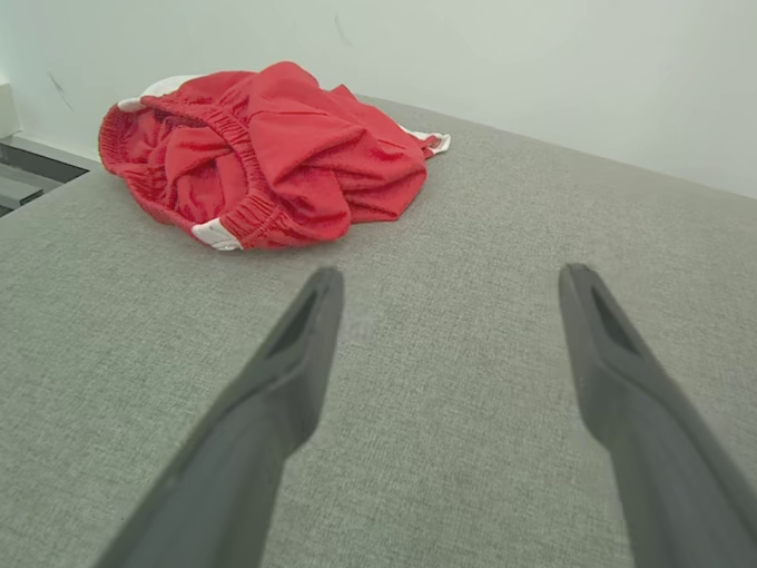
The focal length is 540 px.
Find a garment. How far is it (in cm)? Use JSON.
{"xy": [253, 156], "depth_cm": 30.5}
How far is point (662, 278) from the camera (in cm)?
31.7
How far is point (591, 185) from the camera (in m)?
0.420
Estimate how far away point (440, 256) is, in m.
0.303
